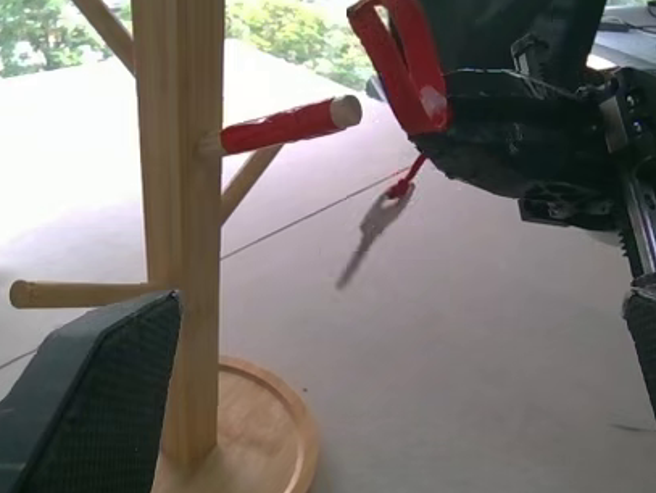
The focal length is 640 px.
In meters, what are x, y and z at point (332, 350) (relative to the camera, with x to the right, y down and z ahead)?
(0.003, 0.064, 0.389)

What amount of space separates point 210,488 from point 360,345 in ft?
0.468

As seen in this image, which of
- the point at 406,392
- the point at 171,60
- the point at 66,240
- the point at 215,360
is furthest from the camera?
the point at 66,240

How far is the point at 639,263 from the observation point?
0.709 feet

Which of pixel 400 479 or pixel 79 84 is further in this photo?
pixel 79 84

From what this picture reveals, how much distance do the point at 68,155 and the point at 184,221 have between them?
0.390 metres

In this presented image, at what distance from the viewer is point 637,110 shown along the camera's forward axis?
220mm

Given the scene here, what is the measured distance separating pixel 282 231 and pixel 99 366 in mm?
438

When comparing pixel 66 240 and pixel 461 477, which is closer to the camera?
pixel 461 477

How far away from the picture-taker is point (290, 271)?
45.9 cm

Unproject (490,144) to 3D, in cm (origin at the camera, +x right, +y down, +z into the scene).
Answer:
(5.5, -3.4, 21.5)

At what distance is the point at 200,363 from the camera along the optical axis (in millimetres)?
276

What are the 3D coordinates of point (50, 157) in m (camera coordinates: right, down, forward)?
(-0.241, -0.078, 0.563)

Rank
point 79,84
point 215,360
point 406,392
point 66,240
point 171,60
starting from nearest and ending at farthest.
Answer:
point 171,60
point 215,360
point 406,392
point 66,240
point 79,84

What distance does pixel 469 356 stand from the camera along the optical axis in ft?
1.313

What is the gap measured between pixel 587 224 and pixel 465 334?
0.605ft

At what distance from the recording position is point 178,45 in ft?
0.648

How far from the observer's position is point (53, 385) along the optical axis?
6.7 centimetres

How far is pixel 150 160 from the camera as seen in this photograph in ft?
0.726

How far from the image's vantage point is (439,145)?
217 millimetres

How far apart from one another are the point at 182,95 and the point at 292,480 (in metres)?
0.185

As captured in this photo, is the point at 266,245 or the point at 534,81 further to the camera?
the point at 266,245

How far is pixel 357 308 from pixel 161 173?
23.1 cm
